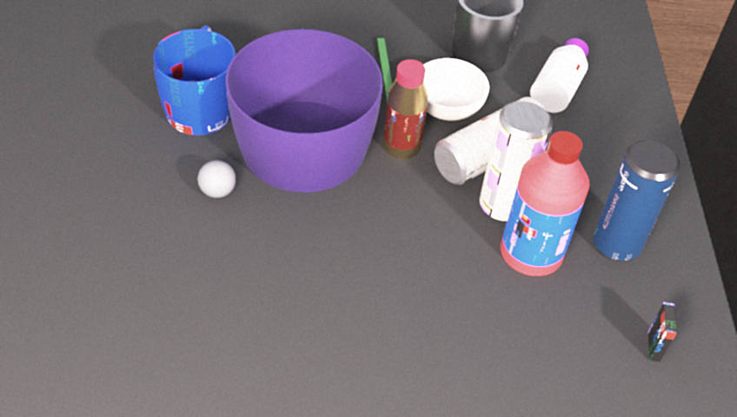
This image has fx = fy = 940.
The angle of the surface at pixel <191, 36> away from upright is 0°.
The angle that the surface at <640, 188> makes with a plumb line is 0°.
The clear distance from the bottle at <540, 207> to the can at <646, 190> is 3.4 centimetres.
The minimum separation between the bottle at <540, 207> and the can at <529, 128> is 0.6 centimetres.
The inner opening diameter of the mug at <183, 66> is 8.6 centimetres.
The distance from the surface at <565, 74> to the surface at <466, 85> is 11.7 centimetres.
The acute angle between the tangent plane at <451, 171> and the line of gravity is 0°.
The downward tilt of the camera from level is 49°.
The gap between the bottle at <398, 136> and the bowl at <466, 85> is 2.1 centimetres.
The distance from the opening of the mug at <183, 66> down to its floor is 8.2 centimetres.
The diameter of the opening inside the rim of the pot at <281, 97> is 16.1 centimetres.
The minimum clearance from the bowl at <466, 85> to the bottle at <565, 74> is 5.5 centimetres.
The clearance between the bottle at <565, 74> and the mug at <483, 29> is 4.8 centimetres.
